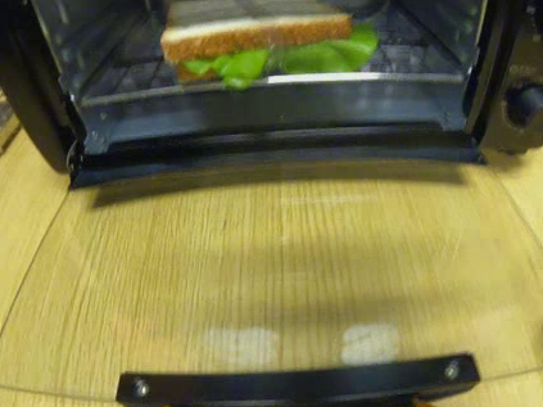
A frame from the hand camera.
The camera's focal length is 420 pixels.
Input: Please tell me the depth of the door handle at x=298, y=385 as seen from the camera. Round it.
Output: About 13 centimeters from the camera.
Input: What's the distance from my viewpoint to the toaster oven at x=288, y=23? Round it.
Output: Around 19 centimeters.
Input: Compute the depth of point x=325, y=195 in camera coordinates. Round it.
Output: That's 26 centimeters.
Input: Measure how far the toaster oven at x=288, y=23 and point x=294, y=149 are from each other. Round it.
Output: Straight line: 9 centimeters.
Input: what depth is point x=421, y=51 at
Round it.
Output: It's about 28 centimeters away.
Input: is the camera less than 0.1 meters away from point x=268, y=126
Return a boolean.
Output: False
